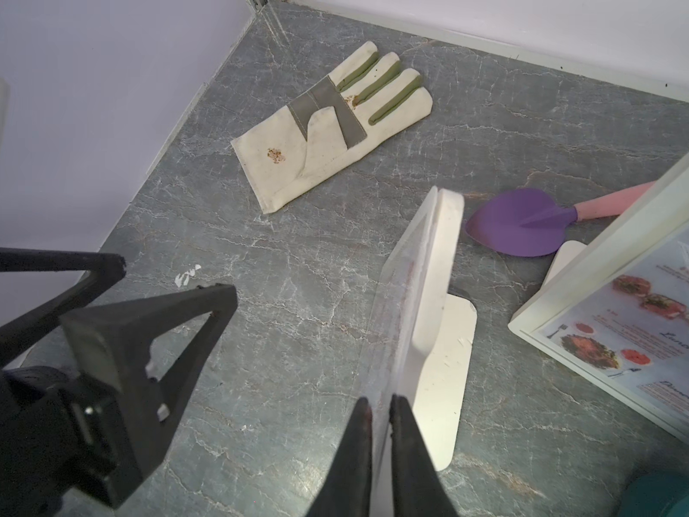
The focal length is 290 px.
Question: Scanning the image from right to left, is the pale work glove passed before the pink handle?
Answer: no

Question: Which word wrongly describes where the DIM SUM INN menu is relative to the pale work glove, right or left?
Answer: left

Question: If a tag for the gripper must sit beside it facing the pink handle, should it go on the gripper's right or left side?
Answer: right

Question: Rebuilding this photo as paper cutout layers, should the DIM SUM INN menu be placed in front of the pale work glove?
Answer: yes

